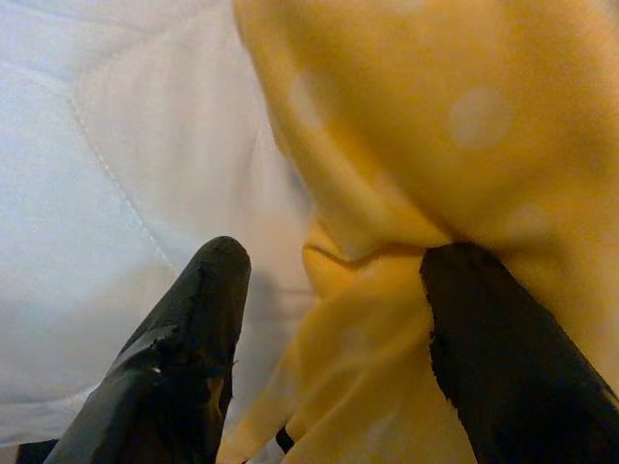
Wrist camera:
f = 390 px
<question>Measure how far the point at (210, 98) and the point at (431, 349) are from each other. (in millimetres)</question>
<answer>106 mm</answer>
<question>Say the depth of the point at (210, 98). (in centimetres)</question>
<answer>13.5 cm</answer>
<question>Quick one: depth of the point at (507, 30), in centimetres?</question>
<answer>6.6 cm</answer>
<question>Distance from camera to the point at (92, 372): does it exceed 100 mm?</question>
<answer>yes</answer>
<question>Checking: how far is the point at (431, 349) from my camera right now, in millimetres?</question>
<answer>88 mm</answer>
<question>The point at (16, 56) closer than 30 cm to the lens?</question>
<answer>yes</answer>
